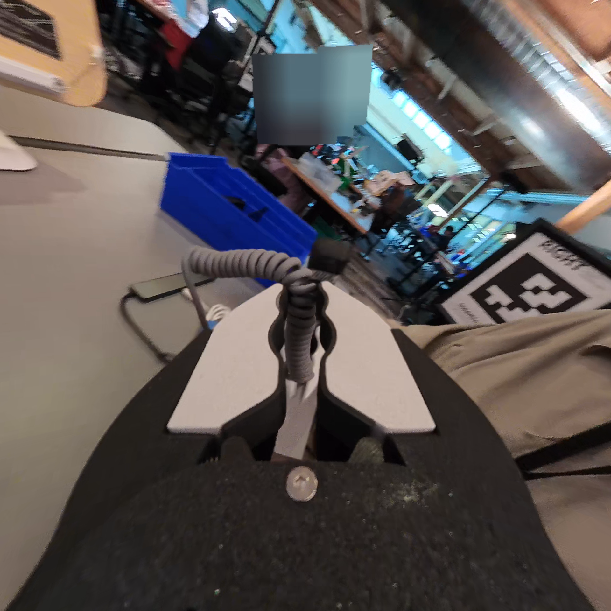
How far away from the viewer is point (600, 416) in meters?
0.282

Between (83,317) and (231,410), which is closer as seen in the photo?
(231,410)

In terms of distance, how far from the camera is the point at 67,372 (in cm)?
22.9

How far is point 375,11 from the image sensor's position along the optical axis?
4852 millimetres

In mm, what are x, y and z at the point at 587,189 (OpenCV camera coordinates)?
(3667, -1502, 3328)

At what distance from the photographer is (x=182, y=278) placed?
0.382 meters

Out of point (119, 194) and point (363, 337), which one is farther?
point (119, 194)

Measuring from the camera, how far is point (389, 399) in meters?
0.069

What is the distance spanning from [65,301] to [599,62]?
462.3 centimetres

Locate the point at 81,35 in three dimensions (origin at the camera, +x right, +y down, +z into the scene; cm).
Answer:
(-27.7, -33.4, 31.7)

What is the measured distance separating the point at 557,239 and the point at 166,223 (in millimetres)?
800

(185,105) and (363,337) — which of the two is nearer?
(363,337)

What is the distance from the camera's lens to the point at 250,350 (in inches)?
3.33

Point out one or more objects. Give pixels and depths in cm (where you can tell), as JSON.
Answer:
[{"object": "grey table", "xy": [66, 297], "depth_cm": 27.2}, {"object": "dark flat hub", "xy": [162, 287], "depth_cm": 34.7}, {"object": "black block", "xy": [330, 256], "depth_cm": 29.1}, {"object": "grey coiled cable", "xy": [244, 261]}, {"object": "blue bin", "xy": [231, 211], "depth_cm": 44.6}]

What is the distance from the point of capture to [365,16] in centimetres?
479.5

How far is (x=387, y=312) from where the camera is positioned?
119.65 inches

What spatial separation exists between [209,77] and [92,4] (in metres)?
2.908

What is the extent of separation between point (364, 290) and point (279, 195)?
1488 mm
